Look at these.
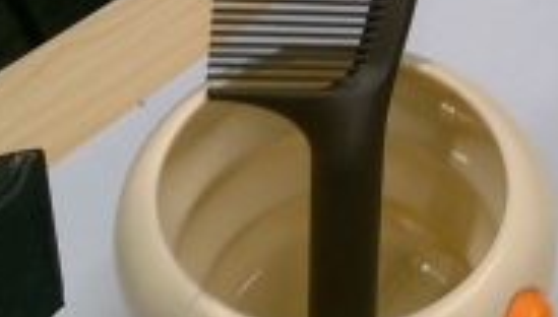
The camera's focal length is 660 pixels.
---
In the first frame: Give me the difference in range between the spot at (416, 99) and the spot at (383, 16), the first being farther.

0.024 m

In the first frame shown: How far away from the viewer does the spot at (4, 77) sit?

0.360 m

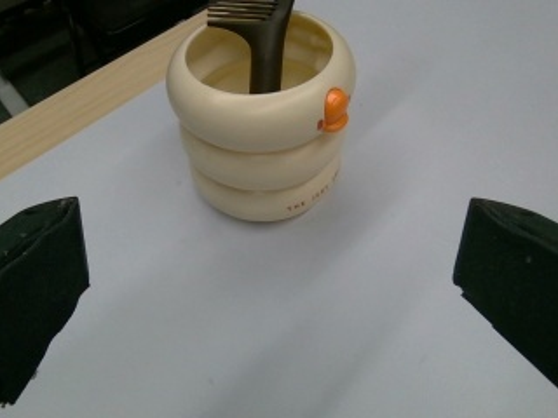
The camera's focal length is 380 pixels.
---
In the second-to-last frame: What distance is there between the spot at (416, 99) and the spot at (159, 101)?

0.157 m

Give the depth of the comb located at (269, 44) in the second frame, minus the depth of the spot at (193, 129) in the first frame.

0.042 m

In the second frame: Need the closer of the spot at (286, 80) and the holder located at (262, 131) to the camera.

The holder located at (262, 131)

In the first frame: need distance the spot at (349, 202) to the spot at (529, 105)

0.156 m

